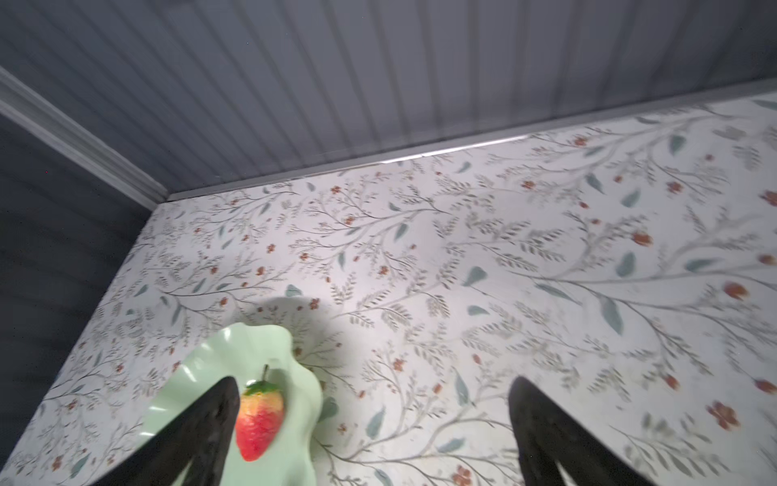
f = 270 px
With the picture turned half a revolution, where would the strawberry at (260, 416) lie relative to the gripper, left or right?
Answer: Right.
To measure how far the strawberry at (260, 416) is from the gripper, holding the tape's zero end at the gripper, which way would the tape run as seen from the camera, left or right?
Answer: Left.
